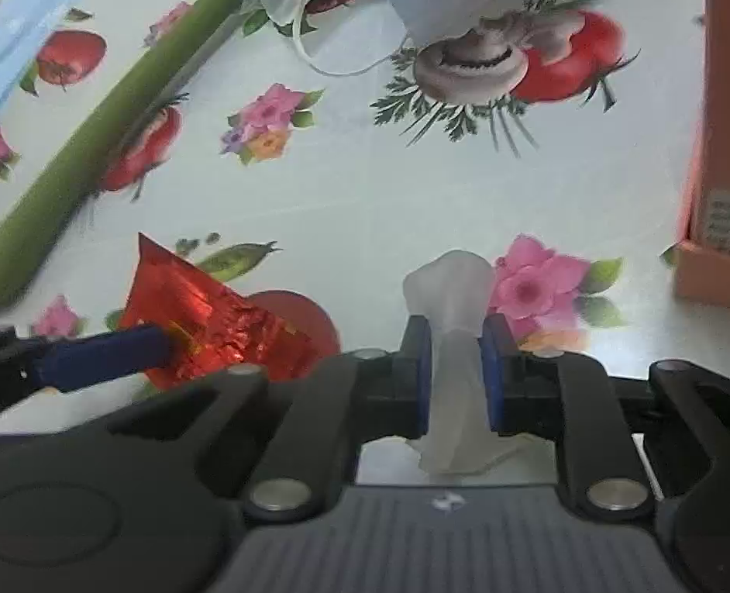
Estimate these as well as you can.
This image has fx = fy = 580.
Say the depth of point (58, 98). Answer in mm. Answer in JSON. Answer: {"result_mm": 394}
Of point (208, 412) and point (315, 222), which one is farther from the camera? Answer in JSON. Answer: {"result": "point (315, 222)"}
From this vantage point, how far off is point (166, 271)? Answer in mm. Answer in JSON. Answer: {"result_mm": 237}
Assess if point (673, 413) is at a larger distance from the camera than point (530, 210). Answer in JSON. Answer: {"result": false}
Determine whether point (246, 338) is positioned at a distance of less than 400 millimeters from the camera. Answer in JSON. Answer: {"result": true}
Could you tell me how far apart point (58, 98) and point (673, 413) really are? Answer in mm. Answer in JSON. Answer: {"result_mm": 463}
